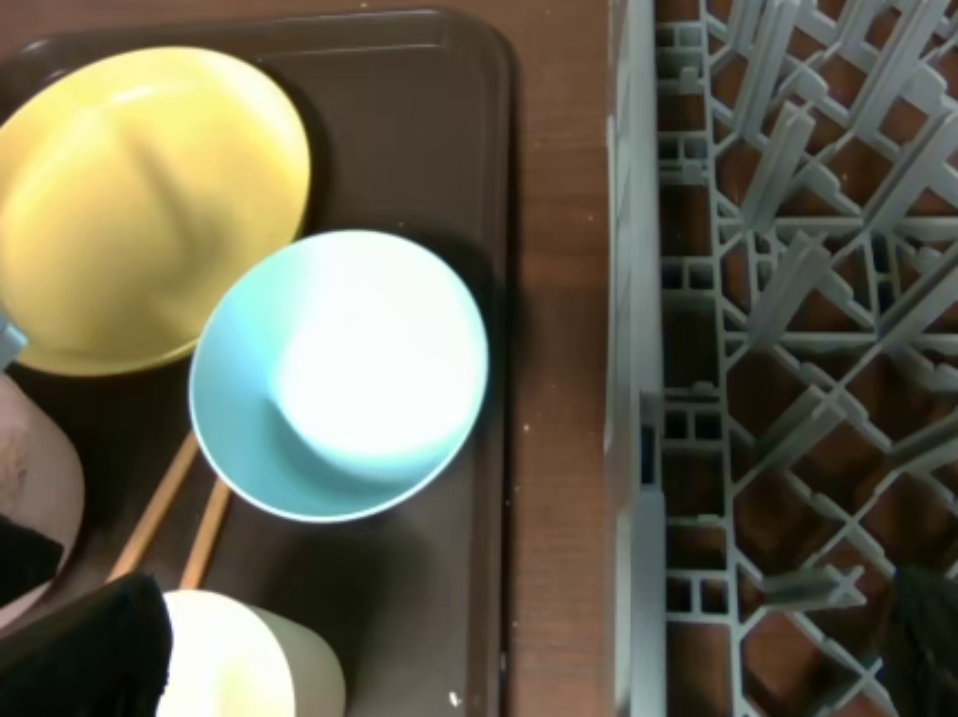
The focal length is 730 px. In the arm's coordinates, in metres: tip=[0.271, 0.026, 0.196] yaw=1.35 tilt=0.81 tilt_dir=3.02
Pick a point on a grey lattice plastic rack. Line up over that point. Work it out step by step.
Grey lattice plastic rack: at (921, 381)
Spot straight below the gripper: (565, 648)
Offset right in the image ≈ 0.148 m
Offset up in the image ≈ 0.104 m
Image right, in the arm's axes = (cos(yaw), sin(yaw)) = (cos(1.35), sin(1.35)) = (0.219, 0.976)
Image up, in the arm's axes = (-sin(yaw), cos(yaw)) = (-0.976, 0.219)
Move = offset right * image right + offset up * image up = 0.148 * (0.219, 0.976) + 0.104 * (-0.976, 0.219) = (-0.069, 0.167) m
New position = tip + move = (0.271, 0.026) + (-0.069, 0.167) = (0.202, 0.193) m
Length of the move = sqrt((-0.069)^2 + 0.167^2) = 0.181 m
Lined up before the move (within 0.02 m)? 0.181 >= 0.02, so no
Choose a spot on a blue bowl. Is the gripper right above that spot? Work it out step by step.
Blue bowl: at (341, 352)
Spot straight below the gripper: (565, 648)
Offset right in the image ≈ -0.098 m
Offset up in the image ≈ 0.122 m
Image right, in the arm's axes = (cos(yaw), sin(yaw)) = (cos(1.35), sin(1.35)) = (0.219, 0.976)
Image up, in the arm's axes = (-sin(yaw), cos(yaw)) = (-0.976, 0.219)
Move = offset right * image right + offset up * image up = -0.098 * (0.219, 0.976) + 0.122 * (-0.976, 0.219) = (-0.141, -0.069) m
New position = tip + move = (0.271, 0.026) + (-0.141, -0.069) = (0.130, -0.043) m
Length of the move = sqrt((-0.141)^2 + (-0.069)^2) = 0.157 m
Lined up (within 0.02 m)? 0.157 >= 0.02, so no
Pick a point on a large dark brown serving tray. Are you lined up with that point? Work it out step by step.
Large dark brown serving tray: at (395, 79)
Spot straight below the gripper: (565, 648)
Offset right in the image ≈ -0.086 m
Offset up in the image ≈ 0.282 m
Image right, in the arm's axes = (cos(yaw), sin(yaw)) = (cos(1.35), sin(1.35)) = (0.219, 0.976)
Image up, in the arm's axes = (-sin(yaw), cos(yaw)) = (-0.976, 0.219)
Move = offset right * image right + offset up * image up = -0.086 * (0.219, 0.976) + 0.282 * (-0.976, 0.219) = (-0.294, -0.022) m
New position = tip + move = (0.271, 0.026) + (-0.294, -0.022) = (-0.023, 0.004) m
Length of the move = sqrt((-0.294)^2 + (-0.022)^2) = 0.295 m
Lined up (within 0.02 m)? 0.295 >= 0.02, so no
